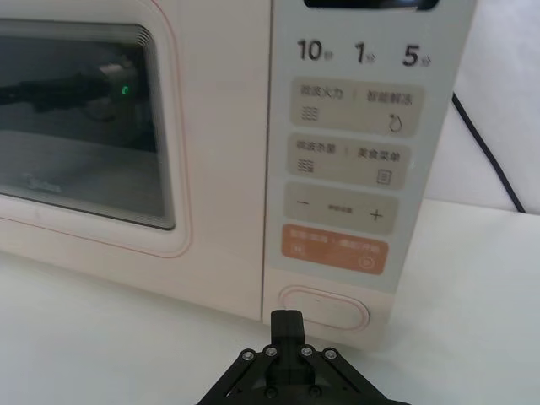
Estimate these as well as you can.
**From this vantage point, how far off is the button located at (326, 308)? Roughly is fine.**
21 centimeters.

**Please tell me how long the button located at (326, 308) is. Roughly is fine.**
6 centimeters end to end.

